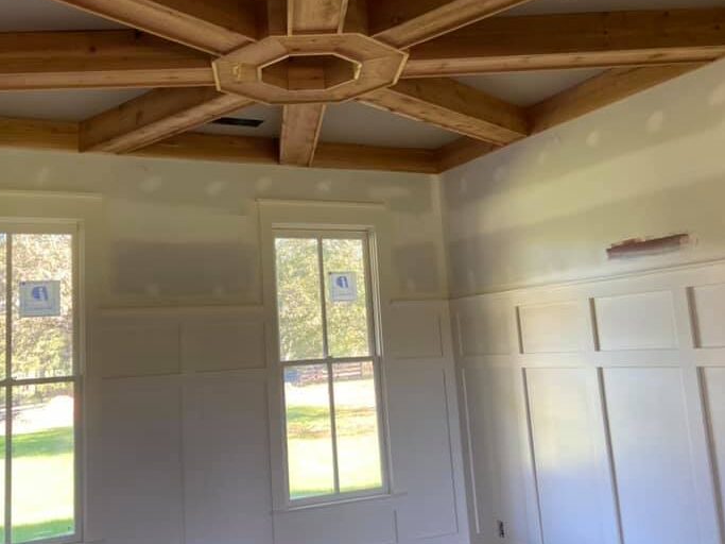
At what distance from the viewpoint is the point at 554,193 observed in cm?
424

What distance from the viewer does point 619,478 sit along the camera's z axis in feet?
12.6

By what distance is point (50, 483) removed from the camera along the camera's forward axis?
3.65m

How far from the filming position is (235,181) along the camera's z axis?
4.42m

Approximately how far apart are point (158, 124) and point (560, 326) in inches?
105

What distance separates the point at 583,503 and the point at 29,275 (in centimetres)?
352

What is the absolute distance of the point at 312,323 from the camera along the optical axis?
4644 mm

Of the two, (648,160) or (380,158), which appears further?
(380,158)

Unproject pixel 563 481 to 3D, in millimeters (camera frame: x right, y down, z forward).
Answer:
(1215, 1277, 4185)

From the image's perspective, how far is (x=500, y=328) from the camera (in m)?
4.63

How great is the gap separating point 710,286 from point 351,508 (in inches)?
102

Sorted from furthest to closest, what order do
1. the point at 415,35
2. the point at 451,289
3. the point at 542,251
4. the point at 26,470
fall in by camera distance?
1. the point at 451,289
2. the point at 542,251
3. the point at 26,470
4. the point at 415,35

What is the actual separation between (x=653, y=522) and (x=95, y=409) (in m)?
3.12

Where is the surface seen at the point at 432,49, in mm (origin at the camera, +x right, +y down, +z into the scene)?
(311, -997, 2980)

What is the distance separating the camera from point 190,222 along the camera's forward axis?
4233 millimetres

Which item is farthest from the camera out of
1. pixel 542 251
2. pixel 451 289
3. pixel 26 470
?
pixel 451 289

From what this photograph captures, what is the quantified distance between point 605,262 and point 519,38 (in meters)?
1.48

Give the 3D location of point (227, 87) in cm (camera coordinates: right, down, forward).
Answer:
(-64, -87, 306)

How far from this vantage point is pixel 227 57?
274cm

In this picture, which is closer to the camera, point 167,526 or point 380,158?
point 167,526

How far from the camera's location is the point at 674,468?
11.6 ft

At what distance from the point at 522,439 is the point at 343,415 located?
120cm
